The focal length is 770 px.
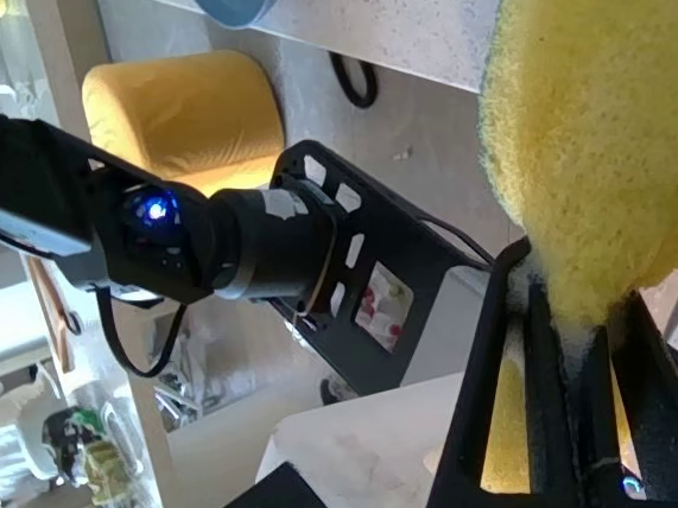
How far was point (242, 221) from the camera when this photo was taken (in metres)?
0.579

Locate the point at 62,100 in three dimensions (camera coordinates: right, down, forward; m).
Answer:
(-0.401, -0.226, 1.249)

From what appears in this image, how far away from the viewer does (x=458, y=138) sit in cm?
183.8

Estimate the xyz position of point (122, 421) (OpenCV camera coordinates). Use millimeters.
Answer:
(-409, 328, 1574)

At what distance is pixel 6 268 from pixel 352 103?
1.949 metres

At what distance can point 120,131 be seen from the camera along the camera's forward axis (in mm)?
2236

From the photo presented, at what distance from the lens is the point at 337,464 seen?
0.285 m

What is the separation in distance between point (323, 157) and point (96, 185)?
20.0 centimetres

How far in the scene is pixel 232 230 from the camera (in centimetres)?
57.1

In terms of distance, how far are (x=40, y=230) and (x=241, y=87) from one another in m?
2.026

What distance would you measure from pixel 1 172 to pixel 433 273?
26.8 centimetres

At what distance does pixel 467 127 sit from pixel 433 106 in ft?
0.454

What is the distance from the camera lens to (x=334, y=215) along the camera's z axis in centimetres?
61.6

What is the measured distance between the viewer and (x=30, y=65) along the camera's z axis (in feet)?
4.085

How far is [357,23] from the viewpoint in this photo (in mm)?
522

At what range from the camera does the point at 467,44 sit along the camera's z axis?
17.11 inches

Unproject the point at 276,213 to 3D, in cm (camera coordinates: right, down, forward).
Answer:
(-4.5, -3.0, 60.0)
